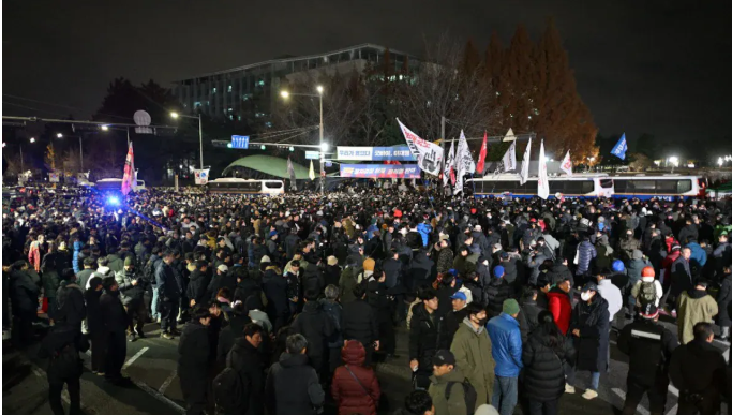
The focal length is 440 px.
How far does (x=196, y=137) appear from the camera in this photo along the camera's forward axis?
6456 centimetres

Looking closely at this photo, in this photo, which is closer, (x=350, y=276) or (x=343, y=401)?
(x=343, y=401)

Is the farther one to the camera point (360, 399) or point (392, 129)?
point (392, 129)

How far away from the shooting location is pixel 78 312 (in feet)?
20.9

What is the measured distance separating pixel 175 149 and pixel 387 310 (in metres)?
63.4

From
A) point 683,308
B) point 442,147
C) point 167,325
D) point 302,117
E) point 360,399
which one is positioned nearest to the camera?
point 360,399

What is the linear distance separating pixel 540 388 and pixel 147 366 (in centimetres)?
623

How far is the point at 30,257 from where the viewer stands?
1112cm

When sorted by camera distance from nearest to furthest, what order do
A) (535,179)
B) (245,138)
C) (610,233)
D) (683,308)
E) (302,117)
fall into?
(683,308) < (610,233) < (245,138) < (535,179) < (302,117)

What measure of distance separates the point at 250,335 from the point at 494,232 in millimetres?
9110

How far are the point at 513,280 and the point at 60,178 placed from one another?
2986 inches

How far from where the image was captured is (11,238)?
1273cm

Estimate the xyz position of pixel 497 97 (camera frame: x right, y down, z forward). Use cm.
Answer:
(1546, -1295, 5162)

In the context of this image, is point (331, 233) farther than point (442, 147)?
No

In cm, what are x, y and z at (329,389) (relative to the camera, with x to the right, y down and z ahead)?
(-54, 268, 646)

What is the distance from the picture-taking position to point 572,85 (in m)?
54.0

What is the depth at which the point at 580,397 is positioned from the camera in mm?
6160

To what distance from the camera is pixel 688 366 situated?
4.54m

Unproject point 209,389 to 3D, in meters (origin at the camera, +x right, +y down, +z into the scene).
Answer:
(-2.06, 2.40, 5.80)

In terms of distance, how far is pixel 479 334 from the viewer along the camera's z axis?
4.84 m

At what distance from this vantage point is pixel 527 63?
53031 mm

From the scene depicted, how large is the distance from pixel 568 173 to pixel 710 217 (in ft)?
42.4

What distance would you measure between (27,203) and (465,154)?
21.7 meters
